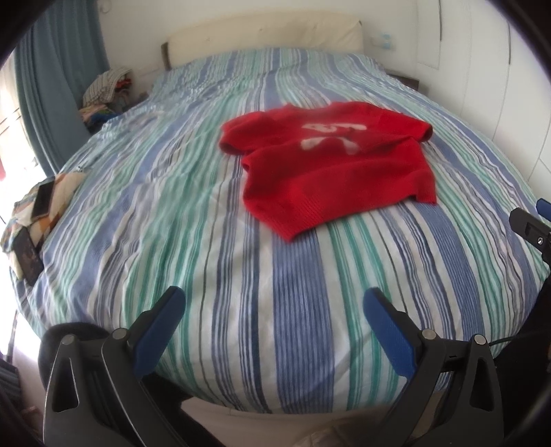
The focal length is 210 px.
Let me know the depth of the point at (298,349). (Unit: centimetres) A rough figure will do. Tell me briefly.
Approximately 16 cm.
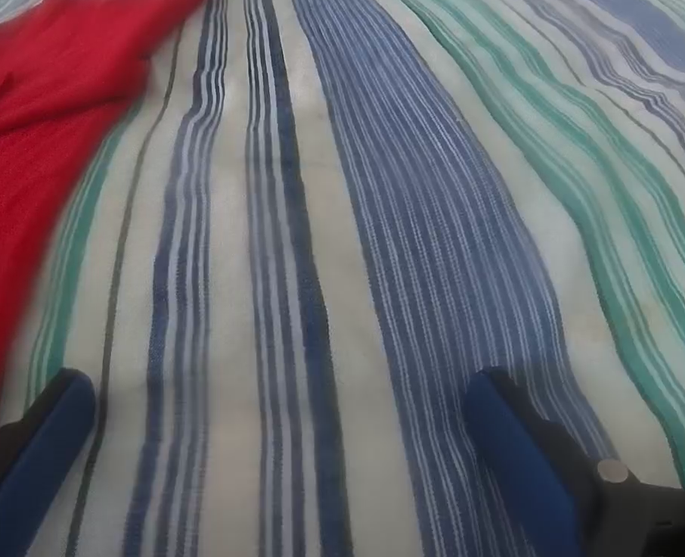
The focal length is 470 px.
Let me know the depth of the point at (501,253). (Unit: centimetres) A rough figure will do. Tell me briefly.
Approximately 12 cm.
